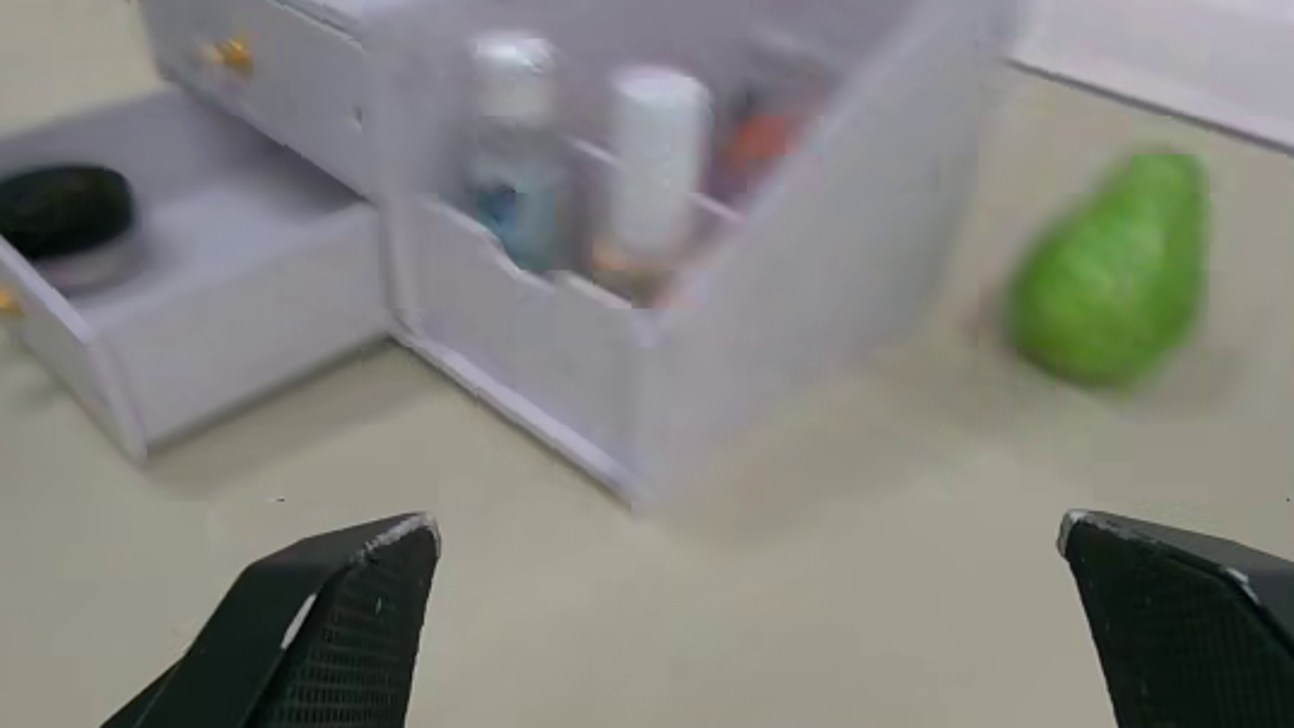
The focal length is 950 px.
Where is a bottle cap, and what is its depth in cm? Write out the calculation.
Position in the image: (661, 114)
Edge pixels: (653, 259), (665, 69)
Size in pixels = √((665 - 653)² + (259 - 69)²) = 190 px
Physical size ≈ 5.0 cm
Depth = focal length · physical size / size in pixels = 950 · 5.0 / 190 = 25.0 cm
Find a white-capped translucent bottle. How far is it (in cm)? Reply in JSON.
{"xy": [516, 167], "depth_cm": 29.0}
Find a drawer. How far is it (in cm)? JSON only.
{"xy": [249, 288], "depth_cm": 29.1}
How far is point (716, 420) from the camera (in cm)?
30.4
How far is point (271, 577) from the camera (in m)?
0.07
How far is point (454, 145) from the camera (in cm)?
31.1
